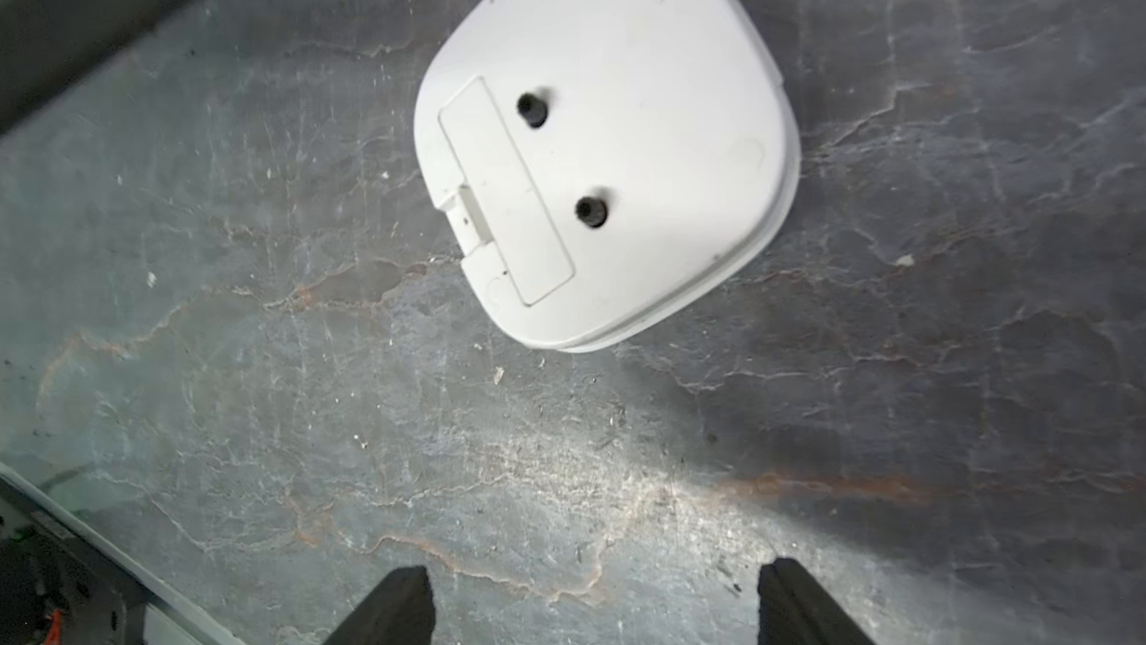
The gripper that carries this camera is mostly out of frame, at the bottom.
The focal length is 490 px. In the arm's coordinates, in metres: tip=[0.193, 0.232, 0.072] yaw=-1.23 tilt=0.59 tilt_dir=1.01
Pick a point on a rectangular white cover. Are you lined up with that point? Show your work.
Rectangular white cover: at (506, 193)
Going straight down, the gripper lands at: (676, 493)
Gap right in the image ≈ -0.039 m
Gap up in the image ≈ 0.083 m
Image right, in the arm's axes = (cos(yaw), sin(yaw)) = (cos(-1.23), sin(-1.23)) = (0.334, -0.942)
Image up, in the arm's axes = (-sin(yaw), cos(yaw)) = (0.942, 0.334)
Move = gap right · image right + gap up · image up = -0.039 · (0.334, -0.942) + 0.083 · (0.942, 0.334) = (0.065, 0.064) m
New position = tip + move = (0.193, 0.232) + (0.065, 0.064) = (0.258, 0.296) m
Distance to move = √(0.065² + 0.064²) = 0.091 m
Lined up (within 0.02 m)? 0.091 ≥ 0.02, so no
